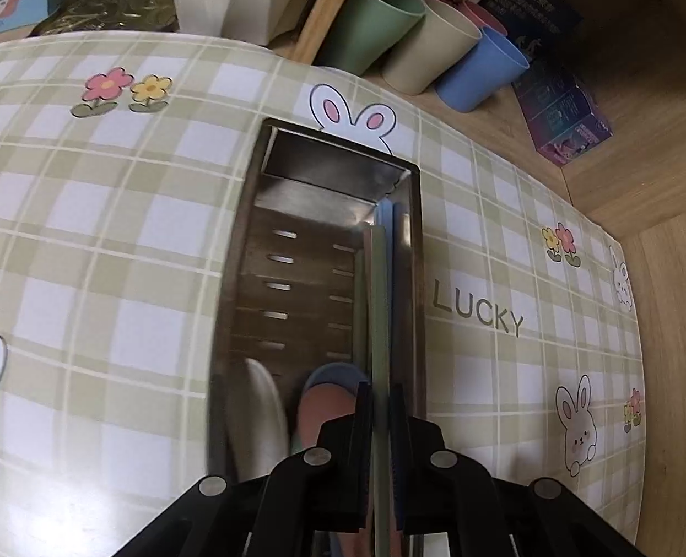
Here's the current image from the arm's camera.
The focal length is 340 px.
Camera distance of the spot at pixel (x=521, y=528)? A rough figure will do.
Looks like 53 millimetres.
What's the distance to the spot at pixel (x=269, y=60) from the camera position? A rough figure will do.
It's about 226 millimetres away.
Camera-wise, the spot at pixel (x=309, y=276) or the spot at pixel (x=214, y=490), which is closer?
The spot at pixel (x=214, y=490) is closer.
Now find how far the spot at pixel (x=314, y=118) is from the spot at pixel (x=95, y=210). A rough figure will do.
162 millimetres or so.
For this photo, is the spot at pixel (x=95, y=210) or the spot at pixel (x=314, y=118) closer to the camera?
The spot at pixel (x=95, y=210) is closer.
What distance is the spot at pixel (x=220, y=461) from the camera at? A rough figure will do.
111 millimetres.
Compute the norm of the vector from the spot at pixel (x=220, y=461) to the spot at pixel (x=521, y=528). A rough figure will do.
Looks like 106 millimetres.
